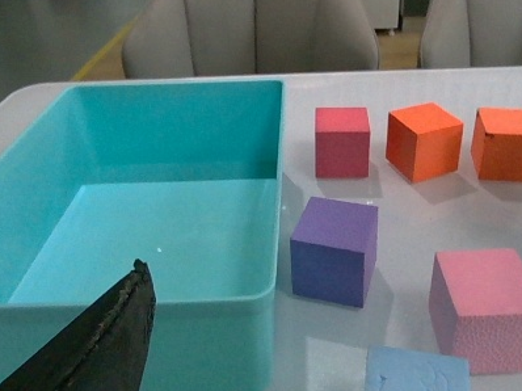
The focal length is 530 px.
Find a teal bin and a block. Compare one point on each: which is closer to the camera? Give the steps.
Teal bin: at (158, 175), depth ≈ 60.1 cm
Block: at (487, 310), depth ≈ 33.6 cm
Compare the depths: 33.6 < 60.1
Closer: block
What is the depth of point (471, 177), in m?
0.586
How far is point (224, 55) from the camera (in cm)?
106.4
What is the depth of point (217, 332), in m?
0.310
